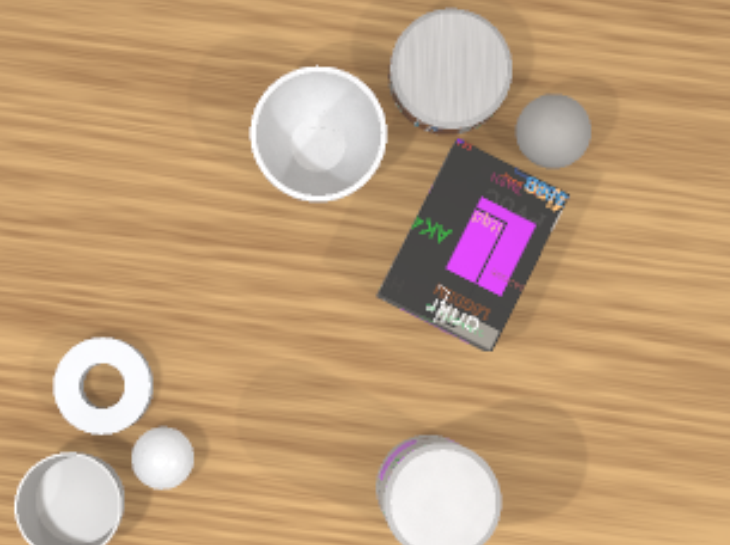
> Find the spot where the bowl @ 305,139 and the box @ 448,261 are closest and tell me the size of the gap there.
3.9 cm
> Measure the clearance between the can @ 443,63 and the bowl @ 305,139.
1.8 cm
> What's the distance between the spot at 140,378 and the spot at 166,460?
6.3 cm
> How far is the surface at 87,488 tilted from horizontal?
0°
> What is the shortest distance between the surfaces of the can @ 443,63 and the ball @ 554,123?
1.5 cm
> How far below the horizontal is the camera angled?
85°
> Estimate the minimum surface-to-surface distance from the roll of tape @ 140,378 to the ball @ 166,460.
1.1 cm
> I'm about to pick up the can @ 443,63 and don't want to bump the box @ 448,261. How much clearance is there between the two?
0.9 cm
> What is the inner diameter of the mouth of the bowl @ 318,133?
8.5 cm
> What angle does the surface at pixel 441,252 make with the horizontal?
0°
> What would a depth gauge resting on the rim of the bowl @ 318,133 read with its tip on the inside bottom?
4.6 cm
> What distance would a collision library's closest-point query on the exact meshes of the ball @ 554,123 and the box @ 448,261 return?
1.2 cm
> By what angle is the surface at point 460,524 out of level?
0°
